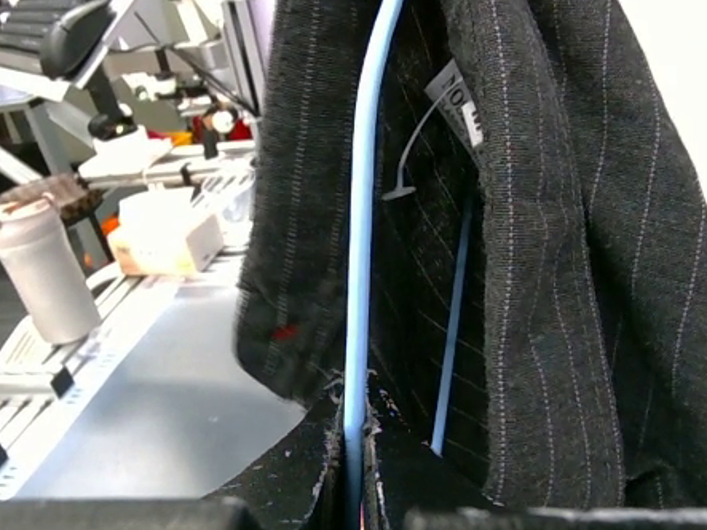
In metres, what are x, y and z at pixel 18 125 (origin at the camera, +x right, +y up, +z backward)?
(-1.481, 0.615, -2.822)

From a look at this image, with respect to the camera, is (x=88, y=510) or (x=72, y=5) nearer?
(x=88, y=510)

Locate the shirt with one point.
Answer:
(578, 232)

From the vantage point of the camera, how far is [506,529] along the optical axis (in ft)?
0.107

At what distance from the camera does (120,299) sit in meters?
0.905

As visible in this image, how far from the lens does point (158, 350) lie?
77.0cm

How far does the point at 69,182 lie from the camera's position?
1.810 m

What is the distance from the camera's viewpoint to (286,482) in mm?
85

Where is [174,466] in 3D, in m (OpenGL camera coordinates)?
(-0.170, -0.192, -0.588)

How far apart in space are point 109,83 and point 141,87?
3.80 inches

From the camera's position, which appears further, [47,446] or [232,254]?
[232,254]

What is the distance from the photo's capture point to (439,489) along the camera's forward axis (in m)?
0.082

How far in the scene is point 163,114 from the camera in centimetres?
148.7

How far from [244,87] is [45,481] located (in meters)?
0.489

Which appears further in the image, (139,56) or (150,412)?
(139,56)

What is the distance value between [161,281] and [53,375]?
0.252 meters

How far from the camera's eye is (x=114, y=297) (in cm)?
91.4

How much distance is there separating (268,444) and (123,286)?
0.458 meters
